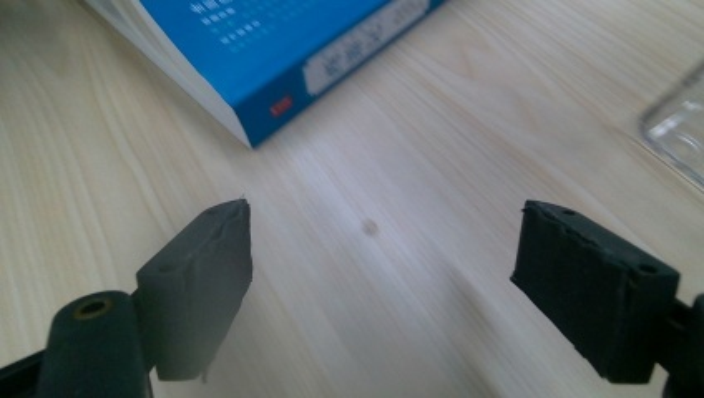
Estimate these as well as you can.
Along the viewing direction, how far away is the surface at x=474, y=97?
17.1 cm.
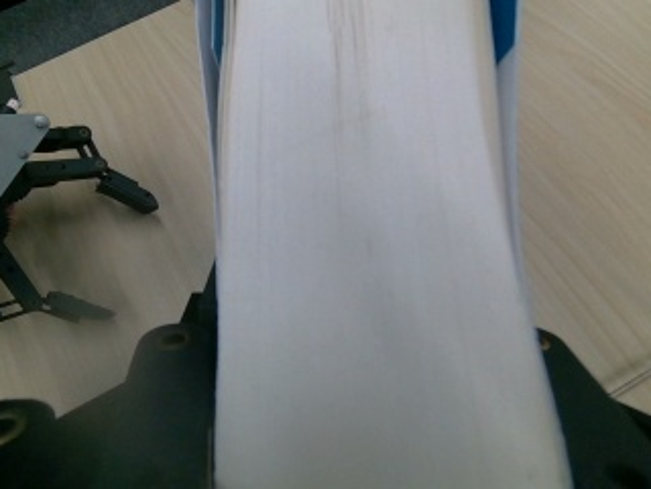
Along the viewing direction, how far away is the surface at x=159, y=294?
29.3 cm.
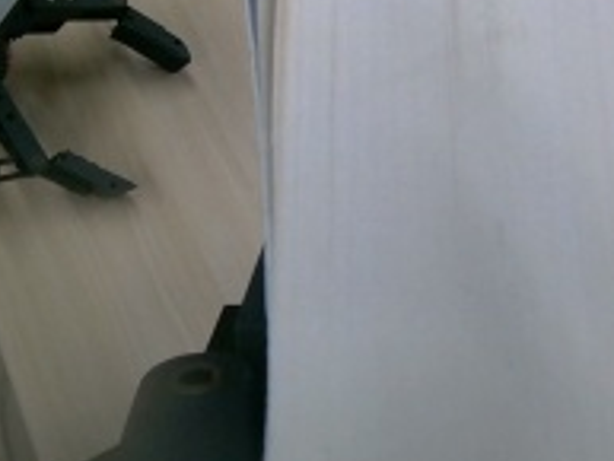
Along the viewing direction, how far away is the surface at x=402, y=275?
7.1 cm.
